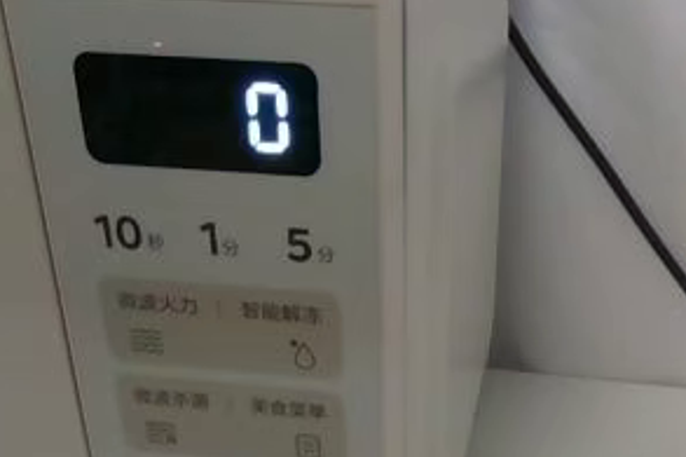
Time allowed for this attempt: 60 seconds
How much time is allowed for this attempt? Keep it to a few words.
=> 60 seconds
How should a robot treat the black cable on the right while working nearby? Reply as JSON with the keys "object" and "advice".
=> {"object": "black cable", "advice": "Keep clear of it and avoid pulling or snagging it."}
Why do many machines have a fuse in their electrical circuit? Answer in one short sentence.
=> A fuse breaks the circuit if too much current flows, which helps prevent damage and fire.
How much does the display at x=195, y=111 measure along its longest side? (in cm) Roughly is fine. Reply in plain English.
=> Roughly 5cm.
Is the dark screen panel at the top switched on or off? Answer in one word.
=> On
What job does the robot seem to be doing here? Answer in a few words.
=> Probably operating a microwave
